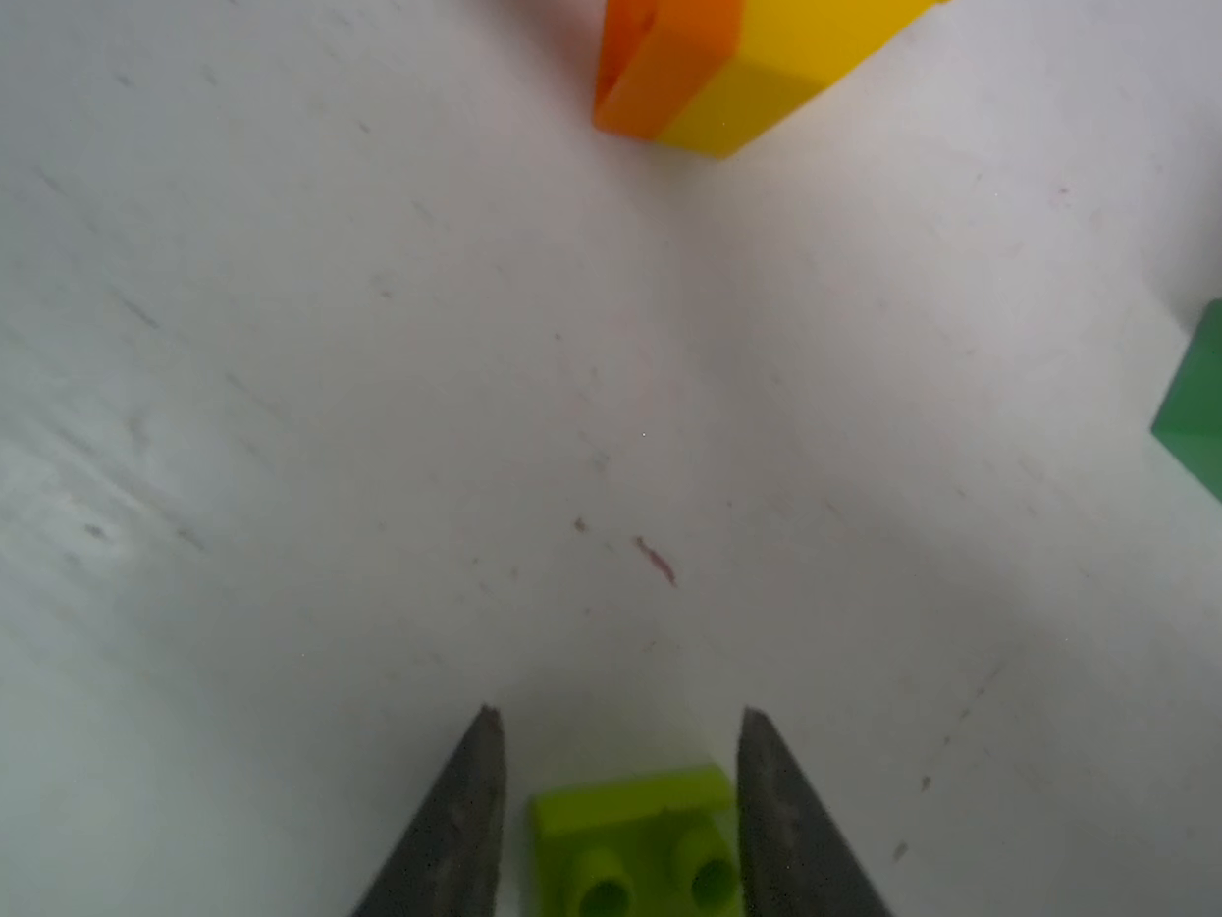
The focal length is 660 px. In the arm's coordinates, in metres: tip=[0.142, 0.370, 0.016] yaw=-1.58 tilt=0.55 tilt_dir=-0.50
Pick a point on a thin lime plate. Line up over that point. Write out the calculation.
Thin lime plate: pixel (633, 870)
Spot straight below the gripper: (598, 726)
Offset right in the picture ≈ 0.003 m
Offset up in the picture ≈ -0.016 m
Picture right, in the arm's axes = (cos(yaw), sin(yaw)) = (cos(-1.58), sin(-1.58)) = (-0.009, -1.000)
Picture up, in the arm's axes = (-sin(yaw), cos(yaw)) = (1.000, -0.009)
Move = offset right · picture right + offset up · picture up = 0.003 · (-0.009, -1.000) + (-0.016) · (1.000, -0.009) = (-0.016, -0.003) m
New position = tip + move = (0.142, 0.370) + (-0.016, -0.003) = (0.126, 0.367) m
Distance to move = √((-0.016)² + (-0.003)²) = 0.016 m
Lined up before the move (within 0.02 m)? 0.016 < 0.02, so yes
